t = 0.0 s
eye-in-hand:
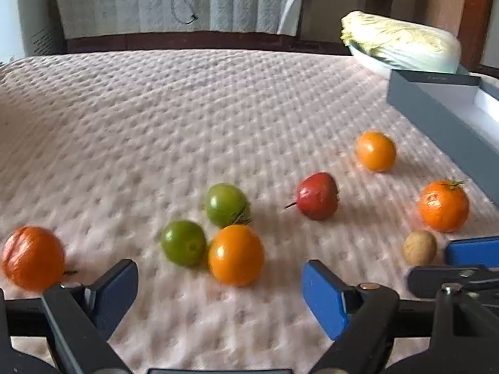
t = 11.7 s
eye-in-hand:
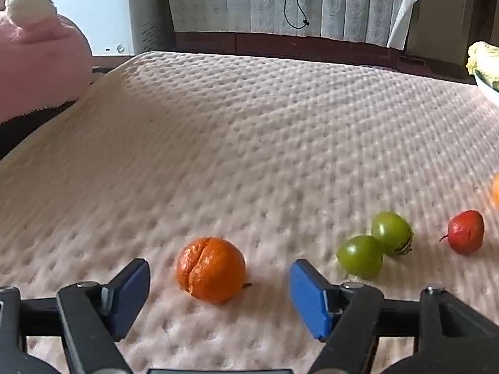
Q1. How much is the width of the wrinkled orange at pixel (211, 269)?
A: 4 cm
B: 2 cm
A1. A

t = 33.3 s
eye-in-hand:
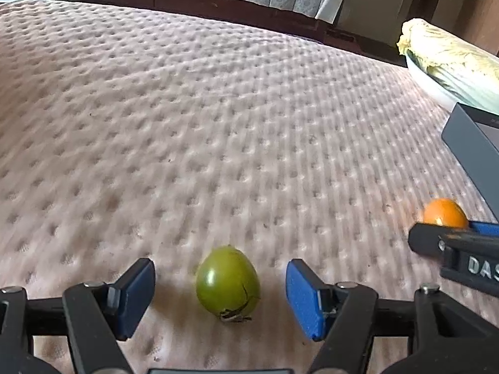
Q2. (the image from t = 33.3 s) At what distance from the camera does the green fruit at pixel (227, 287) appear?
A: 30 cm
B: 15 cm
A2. B

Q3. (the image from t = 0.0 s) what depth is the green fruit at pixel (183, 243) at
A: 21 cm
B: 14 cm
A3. A

